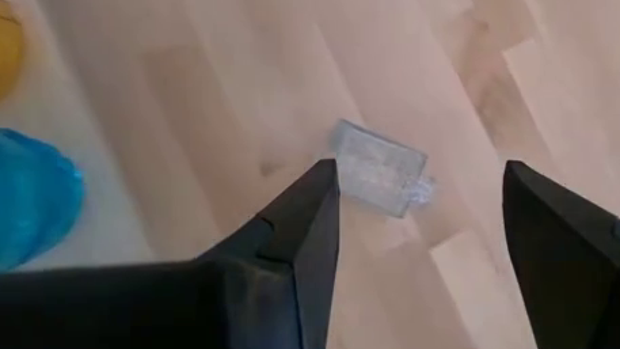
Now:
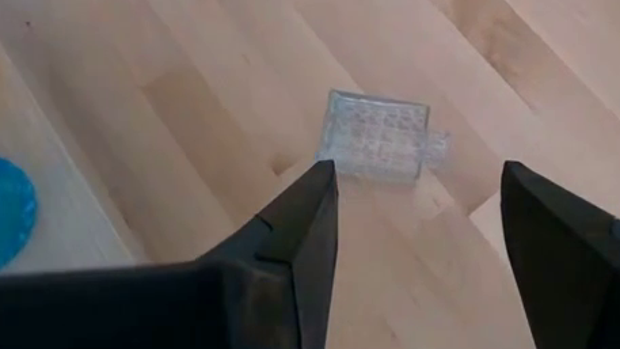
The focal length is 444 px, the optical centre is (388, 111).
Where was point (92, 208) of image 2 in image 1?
[125, 219]
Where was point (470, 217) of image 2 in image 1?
[430, 252]
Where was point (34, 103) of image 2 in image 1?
[77, 100]
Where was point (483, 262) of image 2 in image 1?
[433, 293]
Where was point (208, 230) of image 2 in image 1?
[186, 215]
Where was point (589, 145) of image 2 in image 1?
hidden
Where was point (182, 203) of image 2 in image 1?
[164, 184]
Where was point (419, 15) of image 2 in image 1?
[429, 56]
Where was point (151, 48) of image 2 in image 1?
[159, 19]
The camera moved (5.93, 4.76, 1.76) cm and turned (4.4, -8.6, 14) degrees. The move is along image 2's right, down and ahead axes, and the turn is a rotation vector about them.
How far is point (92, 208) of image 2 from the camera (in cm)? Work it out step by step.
Same point in image 1: (125, 219)
Lens distortion: small
Without the rotation = (125, 219) rotated by (-4.4, 8.6, -14) degrees = (238, 297)
Parallax in x = 238 - 92 = 146 px
Pixels from centre = 238 - 388 = -150 px
Depth = (focal length · move right - pixels from centre · move ahead) / parallax = (444 · 5.93 - (-150) · 1.76) / 146 = (2632.92 - (-264)) / 146 = 2896.92 / 146 = 19.8 cm
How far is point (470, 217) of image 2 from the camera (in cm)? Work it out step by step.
Same point in image 1: (430, 252)
Lens distortion: small
Without the rotation = (430, 252) rotated by (-4.4, 8.6, -14) degrees = (540, 272)
Parallax in x = 540 - 470 = 70 px
Pixels from centre = 540 - 388 = 152 px
Depth = (focal length · move right - pixels from centre · move ahead) / parallax = (444 · 5.93 - 152 · 1.76) / 70 = (2632.92 - 267.52) / 70 = 2365.4 / 70 = 33.8 cm
